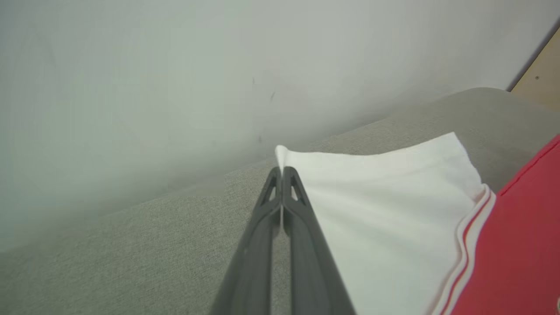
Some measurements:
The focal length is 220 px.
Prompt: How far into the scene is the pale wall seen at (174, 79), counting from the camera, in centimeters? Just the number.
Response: 29.6

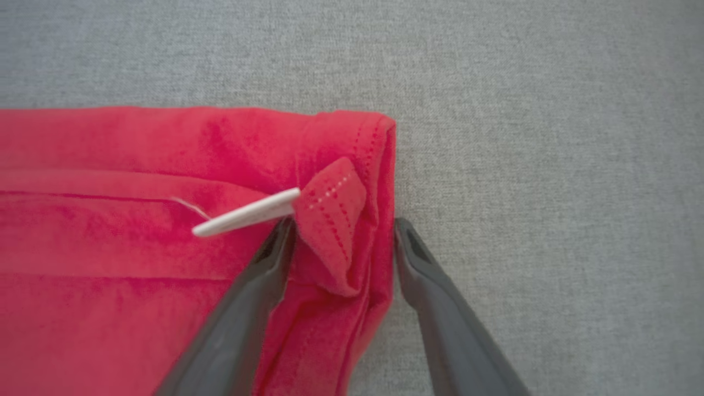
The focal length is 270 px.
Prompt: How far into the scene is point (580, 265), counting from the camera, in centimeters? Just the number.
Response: 10.5

